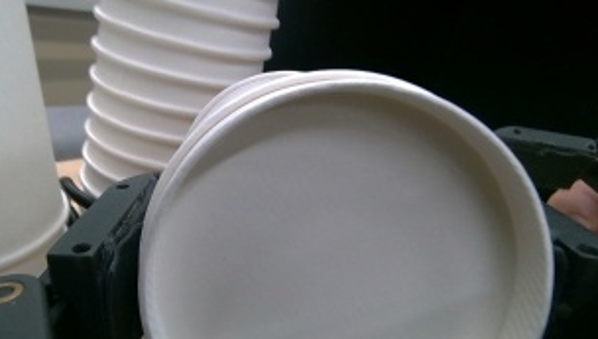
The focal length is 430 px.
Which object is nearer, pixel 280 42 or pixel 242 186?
pixel 242 186

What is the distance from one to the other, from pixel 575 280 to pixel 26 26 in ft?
0.560

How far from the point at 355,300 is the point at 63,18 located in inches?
66.95

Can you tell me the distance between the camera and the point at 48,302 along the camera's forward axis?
0.066 metres

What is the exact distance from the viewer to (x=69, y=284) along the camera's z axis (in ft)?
0.216

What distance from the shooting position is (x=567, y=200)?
20.0cm

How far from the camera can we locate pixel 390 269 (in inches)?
3.00

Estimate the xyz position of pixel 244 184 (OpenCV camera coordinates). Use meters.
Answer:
(-0.009, 0.003, 0.072)

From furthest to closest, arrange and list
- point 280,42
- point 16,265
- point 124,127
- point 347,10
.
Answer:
1. point 280,42
2. point 347,10
3. point 124,127
4. point 16,265

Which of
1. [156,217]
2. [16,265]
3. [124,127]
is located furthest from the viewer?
[124,127]

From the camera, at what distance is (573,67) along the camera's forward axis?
38.23 inches

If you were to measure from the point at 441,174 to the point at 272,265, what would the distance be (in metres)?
0.033

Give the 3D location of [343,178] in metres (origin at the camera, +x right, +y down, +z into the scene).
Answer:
(0.007, 0.002, 0.074)

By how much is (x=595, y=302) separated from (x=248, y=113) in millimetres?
68

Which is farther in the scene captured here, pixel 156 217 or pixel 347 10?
pixel 347 10

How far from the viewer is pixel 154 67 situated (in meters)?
0.181

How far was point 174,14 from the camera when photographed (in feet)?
0.577

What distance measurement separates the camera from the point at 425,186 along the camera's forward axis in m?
0.076

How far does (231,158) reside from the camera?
7.1 cm

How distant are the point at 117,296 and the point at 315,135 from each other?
0.145 ft

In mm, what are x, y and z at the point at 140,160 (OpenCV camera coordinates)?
(-74, -4, 194)
